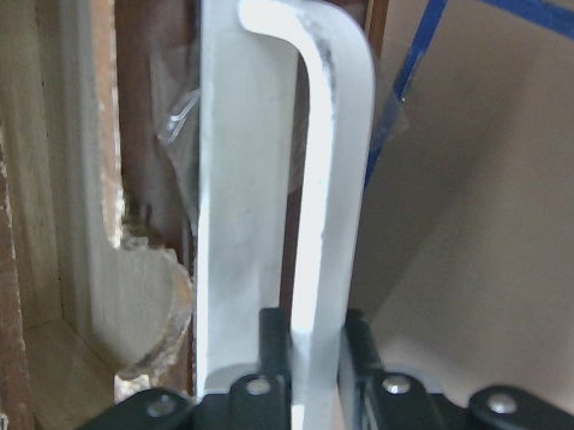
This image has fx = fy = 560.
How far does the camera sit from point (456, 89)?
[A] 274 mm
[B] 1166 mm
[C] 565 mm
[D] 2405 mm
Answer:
A
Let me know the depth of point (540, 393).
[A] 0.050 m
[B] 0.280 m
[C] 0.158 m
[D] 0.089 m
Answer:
B
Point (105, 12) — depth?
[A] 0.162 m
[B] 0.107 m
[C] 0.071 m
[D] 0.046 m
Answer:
B
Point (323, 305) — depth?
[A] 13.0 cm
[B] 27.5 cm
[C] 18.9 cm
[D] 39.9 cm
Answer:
A
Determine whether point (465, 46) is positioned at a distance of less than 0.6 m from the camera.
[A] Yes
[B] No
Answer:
A
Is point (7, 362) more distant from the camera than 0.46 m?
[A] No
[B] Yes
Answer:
A
